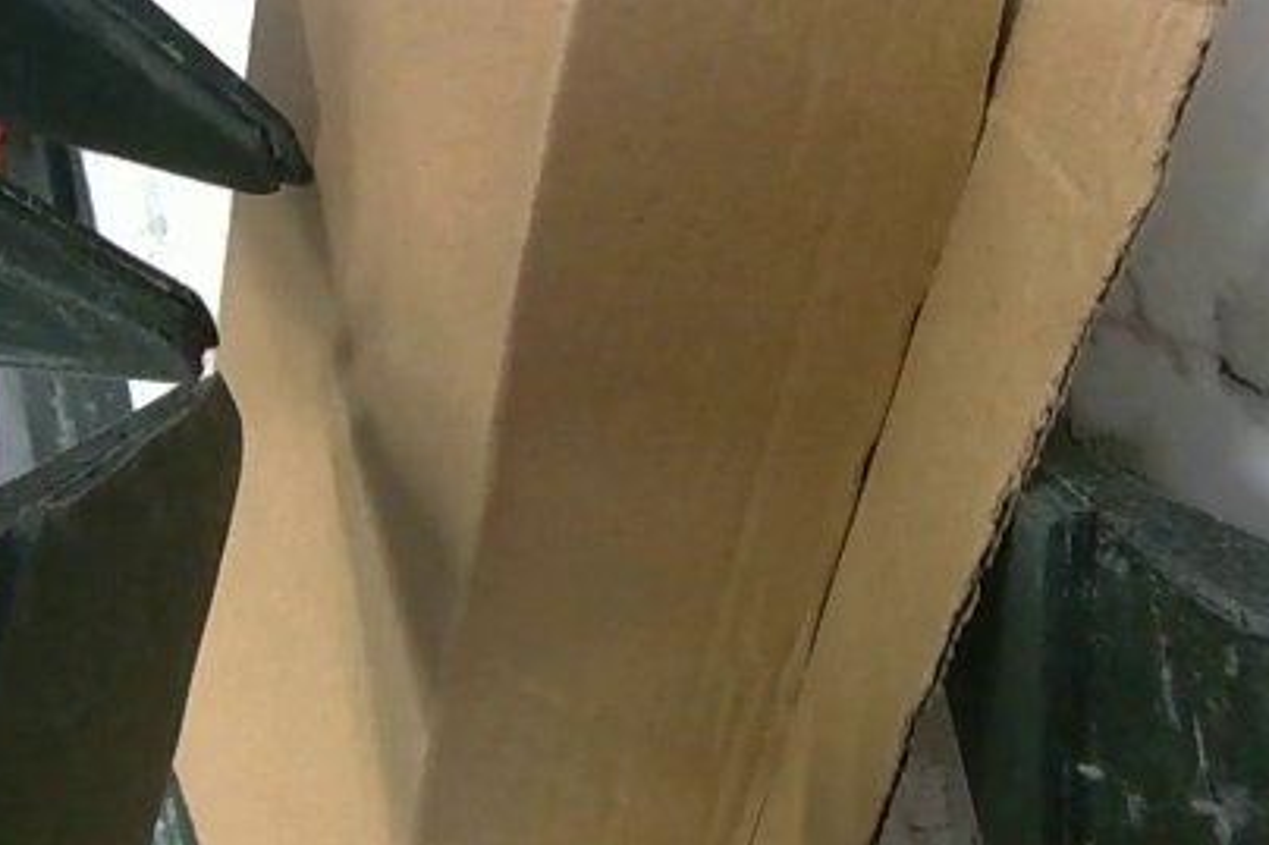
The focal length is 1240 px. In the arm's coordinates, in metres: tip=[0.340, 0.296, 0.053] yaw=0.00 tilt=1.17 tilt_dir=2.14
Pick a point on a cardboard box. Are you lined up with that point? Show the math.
Cardboard box: at (614, 519)
Spot straight below the gripper: (568, 402)
Gap right in the picture: about 0.018 m
Gap up in the picture: about -0.010 m
Picture right, in the arm's axes = (cos(yaw), sin(yaw)) = (cos(0.00), sin(0.00)) = (1.000, 0.000)
Picture up, in the arm's axes = (-sin(yaw), cos(yaw)) = (0.000, 1.000)
Move = gap right * picture right + gap up * picture up = 0.018 * (1.000, 0.000) + (-0.010) * (0.000, 1.000) = (0.018, -0.010) m
Target = tip + move = (0.340, 0.296) + (0.018, -0.010) = (0.358, 0.286) m
Length of the move = sqrt(0.018^2 + (-0.010)^2) = 0.021 m
Lined up (within 0.02 m)? 0.021 >= 0.02, so no
